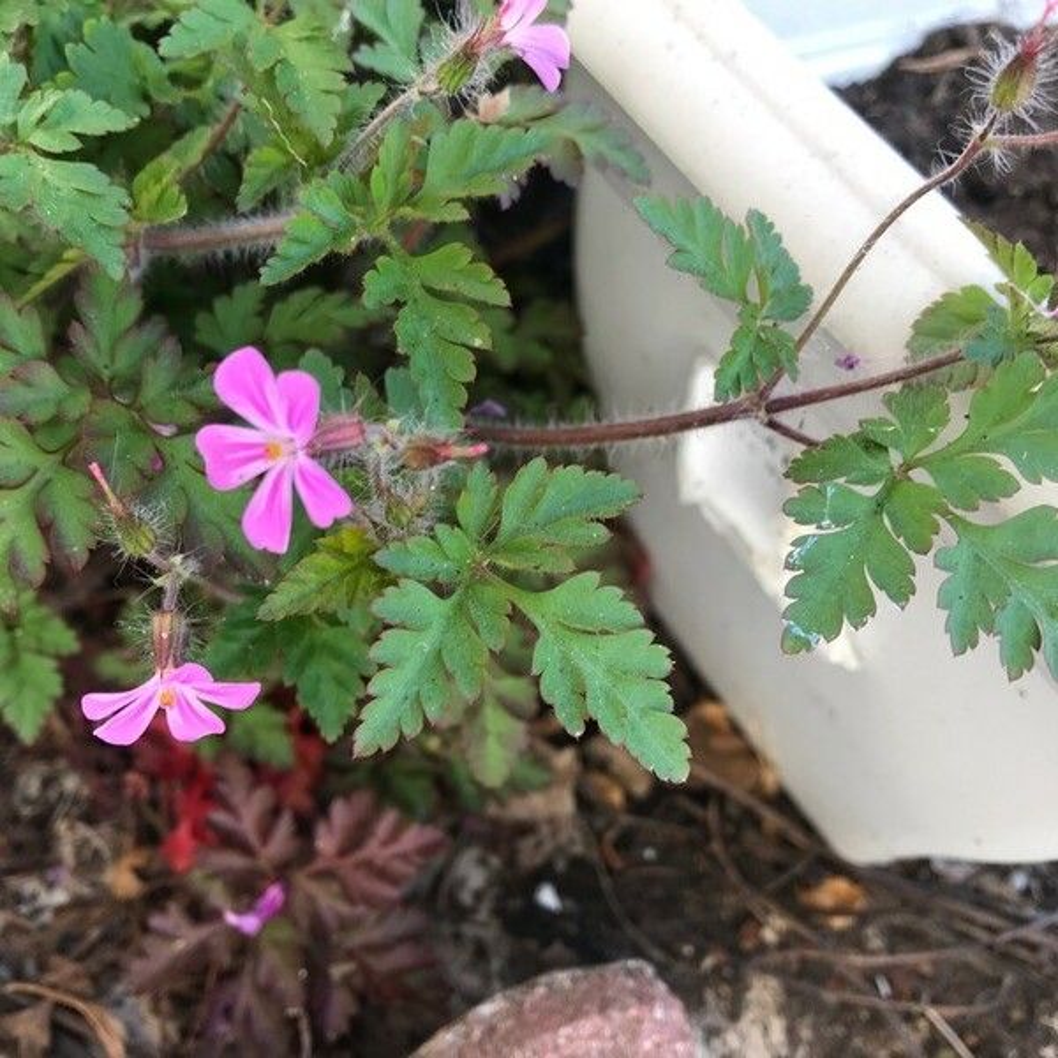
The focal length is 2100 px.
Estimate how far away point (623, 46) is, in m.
0.206
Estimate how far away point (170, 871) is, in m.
0.258
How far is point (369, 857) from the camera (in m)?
0.240
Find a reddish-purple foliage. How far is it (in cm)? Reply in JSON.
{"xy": [311, 923], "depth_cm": 23.9}
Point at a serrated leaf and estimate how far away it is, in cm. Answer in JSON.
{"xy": [607, 672], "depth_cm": 18.7}
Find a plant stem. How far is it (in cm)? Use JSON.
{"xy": [699, 415], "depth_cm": 20.2}
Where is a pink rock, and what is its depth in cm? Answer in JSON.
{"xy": [575, 1021], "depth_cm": 22.8}
